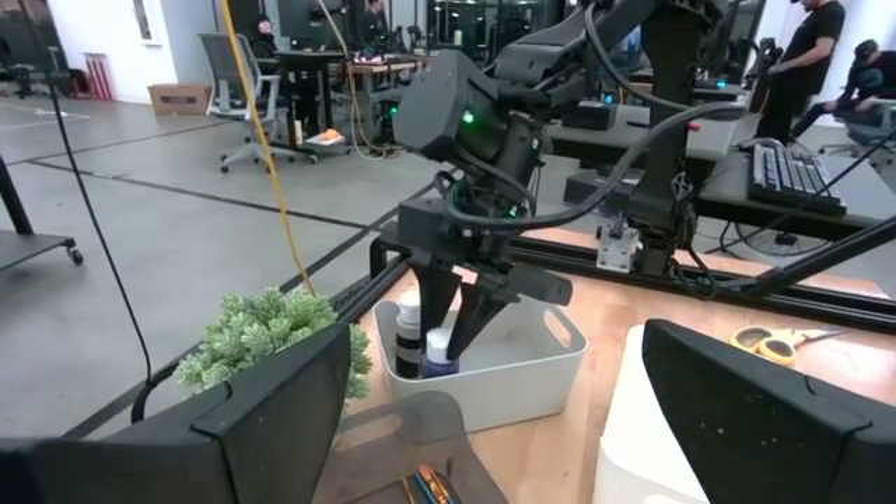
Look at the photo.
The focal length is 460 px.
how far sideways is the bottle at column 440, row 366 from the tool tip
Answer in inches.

Left: 0.8 in.

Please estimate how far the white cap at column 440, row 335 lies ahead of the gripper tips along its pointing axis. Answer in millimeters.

258 mm.

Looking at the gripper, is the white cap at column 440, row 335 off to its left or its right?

Left.

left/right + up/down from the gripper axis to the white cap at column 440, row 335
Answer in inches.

Left: 0.8 in; down: 5.8 in.

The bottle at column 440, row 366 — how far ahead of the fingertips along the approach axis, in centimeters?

24.5 cm.

